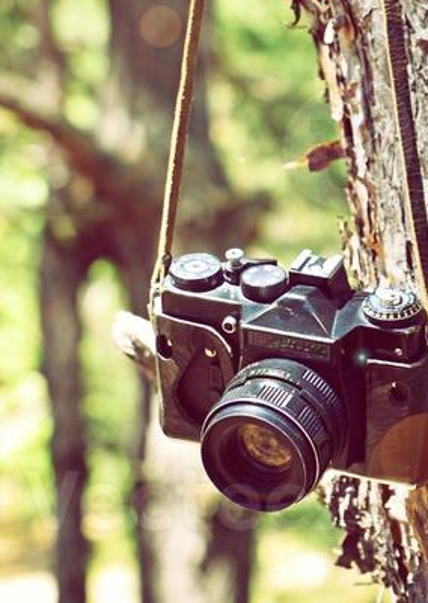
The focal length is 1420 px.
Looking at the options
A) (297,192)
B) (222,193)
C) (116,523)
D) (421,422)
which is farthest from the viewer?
(116,523)

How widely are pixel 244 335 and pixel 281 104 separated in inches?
223

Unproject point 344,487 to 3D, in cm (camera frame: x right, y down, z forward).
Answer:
(13, 19, 145)

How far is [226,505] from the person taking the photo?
4908mm

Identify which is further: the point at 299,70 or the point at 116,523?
the point at 116,523

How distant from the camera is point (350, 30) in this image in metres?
1.29

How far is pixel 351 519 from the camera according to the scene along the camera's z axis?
1.44m

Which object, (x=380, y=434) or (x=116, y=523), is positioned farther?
(x=116, y=523)

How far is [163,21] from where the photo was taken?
5.27 metres

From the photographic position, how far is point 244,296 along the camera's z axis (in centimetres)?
135

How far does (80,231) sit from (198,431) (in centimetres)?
382

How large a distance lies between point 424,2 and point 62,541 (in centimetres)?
455

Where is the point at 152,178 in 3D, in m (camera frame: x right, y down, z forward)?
(-0.22, -0.44, 5.03)

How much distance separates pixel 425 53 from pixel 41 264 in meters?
4.29

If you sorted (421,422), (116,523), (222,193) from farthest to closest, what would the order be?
(116,523) > (222,193) > (421,422)

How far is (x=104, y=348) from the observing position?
977 cm

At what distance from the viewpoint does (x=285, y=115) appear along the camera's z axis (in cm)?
687

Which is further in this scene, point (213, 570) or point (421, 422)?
point (213, 570)

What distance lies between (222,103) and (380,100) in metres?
6.43

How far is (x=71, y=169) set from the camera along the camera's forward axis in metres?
5.06

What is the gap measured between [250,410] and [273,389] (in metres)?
0.04

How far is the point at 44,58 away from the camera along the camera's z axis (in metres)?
6.53

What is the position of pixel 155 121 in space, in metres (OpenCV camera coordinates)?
(-0.21, -0.66, 5.15)
